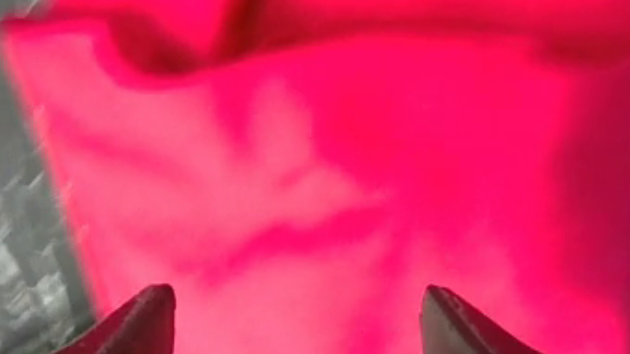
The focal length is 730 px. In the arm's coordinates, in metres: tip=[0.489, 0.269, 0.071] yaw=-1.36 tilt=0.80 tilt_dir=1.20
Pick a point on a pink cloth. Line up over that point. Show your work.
Pink cloth: at (356, 58)
Spot straight below the gripper: (418, 219)
Error right in the picture ≈ -0.017 m
Error up in the picture ≈ 0.038 m
Picture right, in the arm's axes = (cos(yaw), sin(yaw)) = (cos(-1.36), sin(-1.36)) = (0.209, -0.978)
Picture up, in the arm's axes = (-sin(yaw), cos(yaw)) = (0.978, 0.209)
Move = error right × picture right + error up × picture up = -0.017 × (0.209, -0.978) + 0.038 × (0.978, 0.209) = (0.034, 0.025) m
Target = tip + move = (0.489, 0.269) + (0.034, 0.025) = (0.523, 0.294) m
Length of the move = √(0.034² + 0.025²) = 0.042 m
Lined up before the move (within 0.02 m)? 0.042 ≥ 0.02, so no
